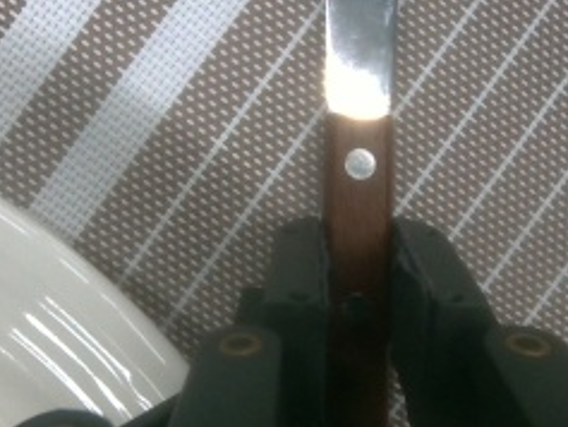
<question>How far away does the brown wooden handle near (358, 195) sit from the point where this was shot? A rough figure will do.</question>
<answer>0.09 m.</answer>
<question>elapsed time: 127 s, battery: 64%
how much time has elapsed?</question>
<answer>127 seconds have elapsed.</answer>
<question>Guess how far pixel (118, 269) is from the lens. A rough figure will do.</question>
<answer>0.11 m.</answer>
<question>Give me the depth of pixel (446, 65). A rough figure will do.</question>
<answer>0.12 m.</answer>
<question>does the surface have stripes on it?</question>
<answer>yes, it has light stripes running across it.</answer>
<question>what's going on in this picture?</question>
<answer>a dark gripper is around the brown handle of a metal utensil over a woven striped mat, with part of a shiny white dish at the lower left.</answer>
